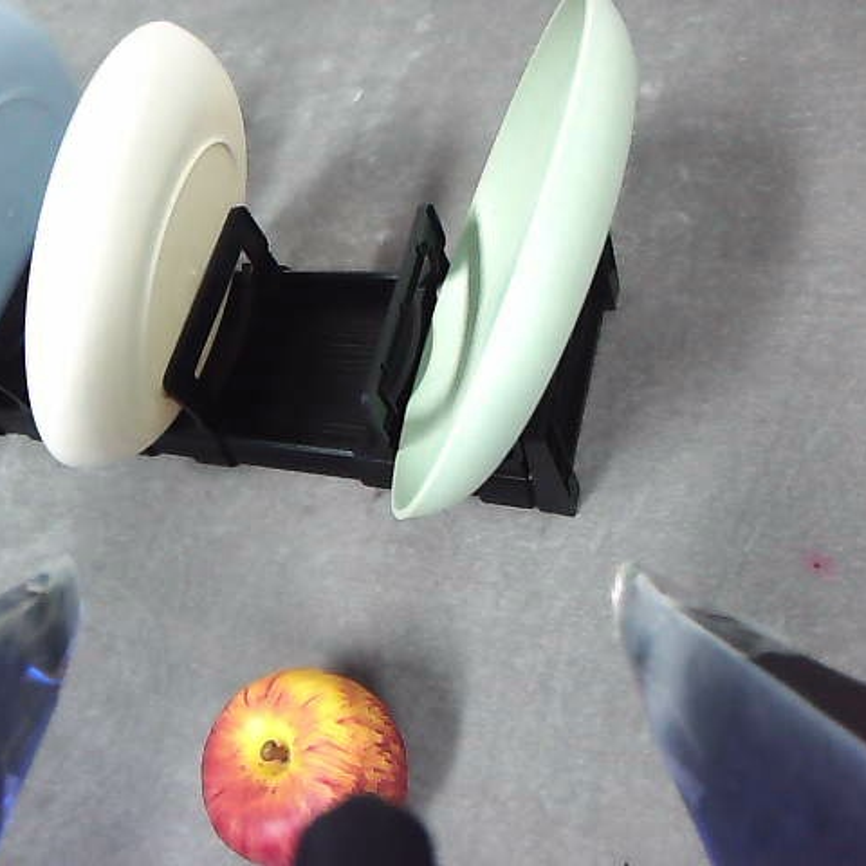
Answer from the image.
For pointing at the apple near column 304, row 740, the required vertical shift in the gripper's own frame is down.
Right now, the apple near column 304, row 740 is 171mm from the gripper tips.
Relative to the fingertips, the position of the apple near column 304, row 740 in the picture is lower.
